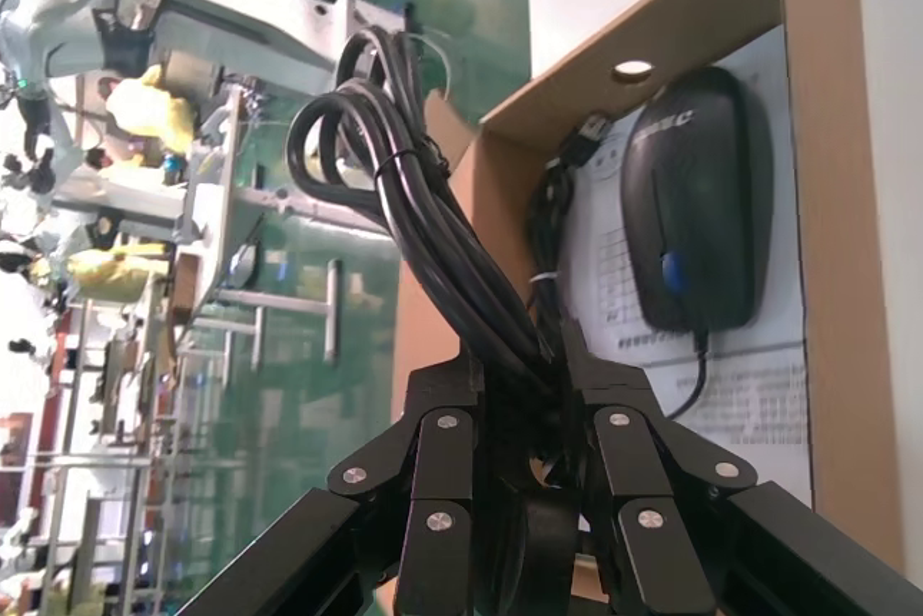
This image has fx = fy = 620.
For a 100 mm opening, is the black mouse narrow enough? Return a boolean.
true
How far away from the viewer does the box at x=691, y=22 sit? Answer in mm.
approx. 247 mm
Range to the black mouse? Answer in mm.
approx. 229 mm
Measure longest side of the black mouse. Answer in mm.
approx. 101 mm
